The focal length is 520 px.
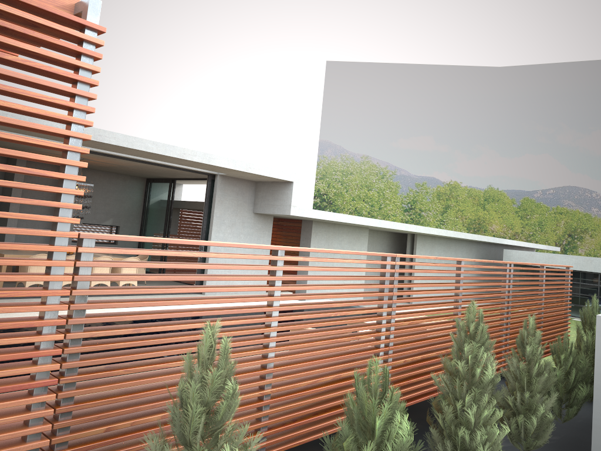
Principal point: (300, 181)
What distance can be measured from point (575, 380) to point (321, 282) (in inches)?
401

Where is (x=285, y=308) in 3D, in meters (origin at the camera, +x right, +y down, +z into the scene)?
(-0.13, 1.09, 4.48)

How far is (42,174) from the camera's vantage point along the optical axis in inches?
117

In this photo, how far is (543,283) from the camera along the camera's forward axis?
9714 mm

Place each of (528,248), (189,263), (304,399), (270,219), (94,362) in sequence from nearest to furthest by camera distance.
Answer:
(94,362), (189,263), (304,399), (270,219), (528,248)

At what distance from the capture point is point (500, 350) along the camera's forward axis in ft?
26.7

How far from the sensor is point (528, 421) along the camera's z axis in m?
6.51

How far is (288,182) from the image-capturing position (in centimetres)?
1440

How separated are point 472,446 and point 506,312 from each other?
3643 mm

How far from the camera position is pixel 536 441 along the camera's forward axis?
6.54 m

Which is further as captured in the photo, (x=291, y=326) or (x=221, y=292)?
(x=221, y=292)

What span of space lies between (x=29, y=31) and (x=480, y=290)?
6706 mm

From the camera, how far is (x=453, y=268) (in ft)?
82.0

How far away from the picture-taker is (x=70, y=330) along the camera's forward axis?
3136 millimetres

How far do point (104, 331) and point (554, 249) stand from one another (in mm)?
33564

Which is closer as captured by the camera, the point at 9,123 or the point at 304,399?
the point at 9,123

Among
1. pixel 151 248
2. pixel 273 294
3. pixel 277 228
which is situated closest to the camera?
pixel 273 294

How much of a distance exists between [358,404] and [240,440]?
1572 millimetres

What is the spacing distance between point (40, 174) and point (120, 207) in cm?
1503

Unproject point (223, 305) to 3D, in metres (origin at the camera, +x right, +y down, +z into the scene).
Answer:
(-1.84, 2.94, 12.35)

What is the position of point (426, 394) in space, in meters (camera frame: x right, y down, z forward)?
(1.58, 2.65, 6.47)

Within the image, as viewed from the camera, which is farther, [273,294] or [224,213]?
[224,213]

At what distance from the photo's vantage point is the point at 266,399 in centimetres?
437
